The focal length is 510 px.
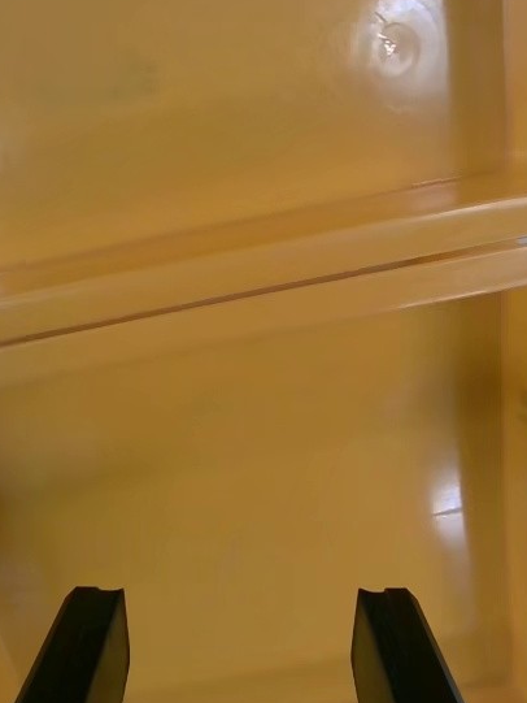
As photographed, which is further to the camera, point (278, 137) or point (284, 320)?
point (278, 137)

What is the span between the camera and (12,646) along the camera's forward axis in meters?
0.294

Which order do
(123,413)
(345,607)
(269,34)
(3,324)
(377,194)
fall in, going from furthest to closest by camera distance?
(345,607), (123,413), (377,194), (269,34), (3,324)

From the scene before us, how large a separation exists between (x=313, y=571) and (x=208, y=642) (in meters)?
0.079

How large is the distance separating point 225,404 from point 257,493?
0.180 ft

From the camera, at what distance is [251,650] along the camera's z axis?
30.9cm

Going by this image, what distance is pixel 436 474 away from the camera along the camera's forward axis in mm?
284

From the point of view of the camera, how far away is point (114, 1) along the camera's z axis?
0.202 m

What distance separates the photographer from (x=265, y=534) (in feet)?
0.936

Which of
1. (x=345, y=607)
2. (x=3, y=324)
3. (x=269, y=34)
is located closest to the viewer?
(x=3, y=324)

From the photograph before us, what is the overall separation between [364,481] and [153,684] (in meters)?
0.185

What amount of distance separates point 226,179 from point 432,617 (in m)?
0.283

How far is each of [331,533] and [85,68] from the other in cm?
25.9

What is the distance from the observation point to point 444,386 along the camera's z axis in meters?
0.269

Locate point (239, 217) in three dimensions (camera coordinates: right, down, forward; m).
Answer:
(-0.011, -0.061, 0.233)

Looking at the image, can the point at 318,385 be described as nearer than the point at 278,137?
No

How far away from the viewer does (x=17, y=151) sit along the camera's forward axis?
8.46 inches

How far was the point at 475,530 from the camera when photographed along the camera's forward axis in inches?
11.74

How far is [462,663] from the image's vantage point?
32.8 centimetres

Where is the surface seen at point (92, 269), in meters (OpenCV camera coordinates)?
(-0.066, -0.032, 0.196)

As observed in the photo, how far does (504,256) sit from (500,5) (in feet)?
0.385

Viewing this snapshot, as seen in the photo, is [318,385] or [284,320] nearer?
[284,320]

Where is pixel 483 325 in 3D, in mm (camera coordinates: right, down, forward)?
(110, -13, 260)
